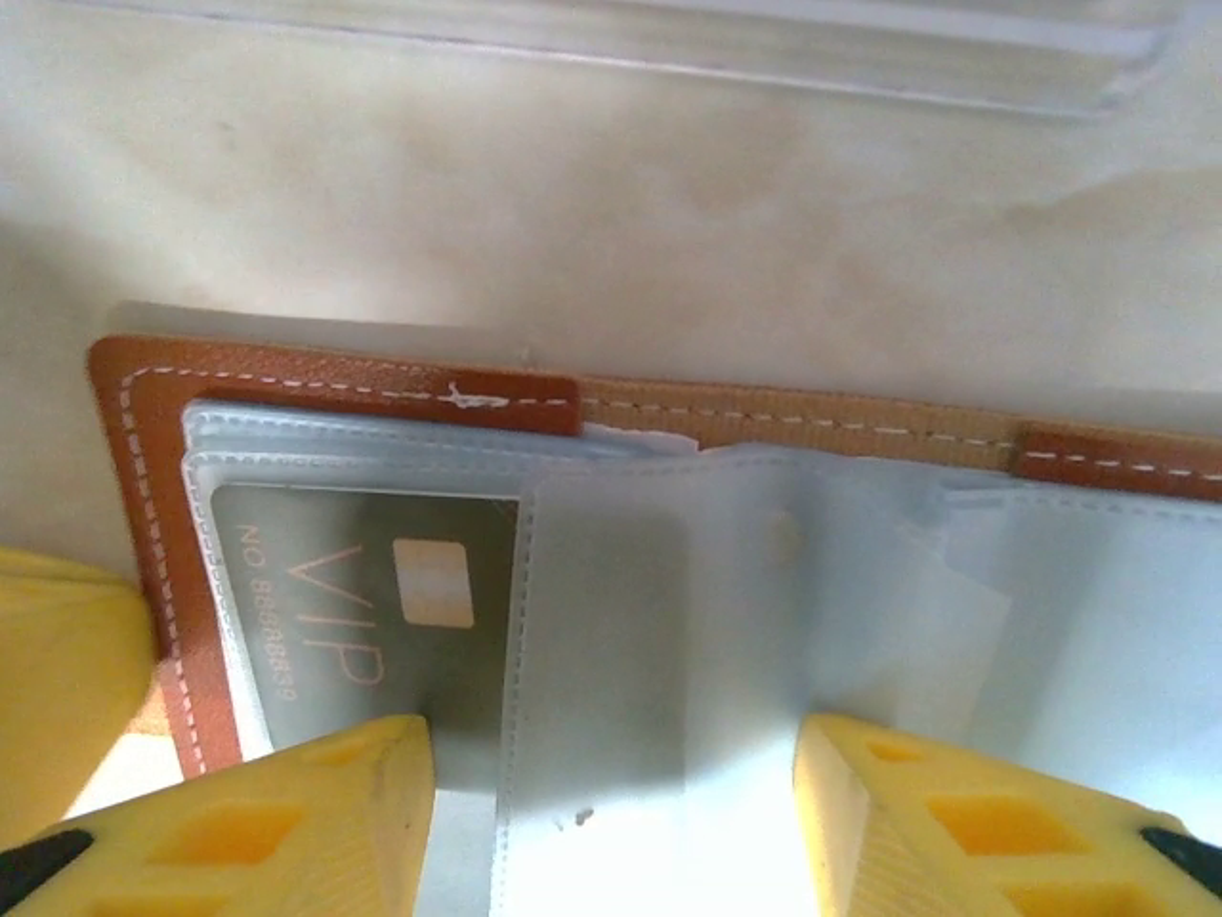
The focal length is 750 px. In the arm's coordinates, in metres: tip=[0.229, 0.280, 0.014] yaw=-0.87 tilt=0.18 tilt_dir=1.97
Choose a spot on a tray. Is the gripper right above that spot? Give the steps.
Tray: pixel (669, 39)
Where the gripper would land: (616, 750)
Offset right in the image: about 0.003 m
Offset up in the image: about 0.078 m
Image right, in the arm's axes = (cos(yaw), sin(yaw)) = (cos(-0.87), sin(-0.87)) = (0.645, -0.764)
Image up, in the arm's axes = (-sin(yaw), cos(yaw)) = (0.764, 0.645)
Move = offset right * image right + offset up * image up = 0.003 * (0.645, -0.764) + 0.078 * (0.764, 0.645) = (0.062, 0.048) m
New position = tip + move = (0.229, 0.280) + (0.062, 0.048) = (0.291, 0.328) m
Distance to move = sqrt(0.062^2 + 0.048^2) = 0.078 m
Lined up (within 0.02 m)? 0.078 >= 0.02, so no
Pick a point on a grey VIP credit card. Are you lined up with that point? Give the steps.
Grey VIP credit card: pixel (325, 612)
Where the gripper would land: (616, 750)
Offset right in the image: about -0.035 m
Offset up in the image: about 0.017 m
Image right, in the arm's axes = (cos(yaw), sin(yaw)) = (cos(-0.87), sin(-0.87)) = (0.645, -0.764)
Image up, in the arm's axes = (-sin(yaw), cos(yaw)) = (0.764, 0.645)
Move = offset right * image right + offset up * image up = -0.035 * (0.645, -0.764) + 0.017 * (0.764, 0.645) = (-0.010, 0.038) m
New position = tip + move = (0.229, 0.280) + (-0.010, 0.038) = (0.219, 0.318) m
Distance to move = sqrt((-0.010)^2 + 0.038^2) = 0.039 m
Lined up (within 0.02 m)? 0.039 >= 0.02, so no
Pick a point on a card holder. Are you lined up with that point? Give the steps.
Card holder: pixel (144, 478)
Where the gripper would land: (616, 750)
Offset right in the image: about -0.059 m
Offset up in the image: about 0.032 m
Image right, in the arm's axes = (cos(yaw), sin(yaw)) = (cos(-0.87), sin(-0.87)) = (0.645, -0.764)
Image up, in the arm's axes = (-sin(yaw), cos(yaw)) = (0.764, 0.645)
Move = offset right * image right + offset up * image up = -0.059 * (0.645, -0.764) + 0.032 * (0.764, 0.645) = (-0.014, 0.066) m
New position = tip + move = (0.229, 0.280) + (-0.014, 0.066) = (0.215, 0.346) m
Distance to move = sqrt((-0.014)^2 + 0.066^2) = 0.067 m
Lined up (within 0.02 m)? 0.067 >= 0.02, so no
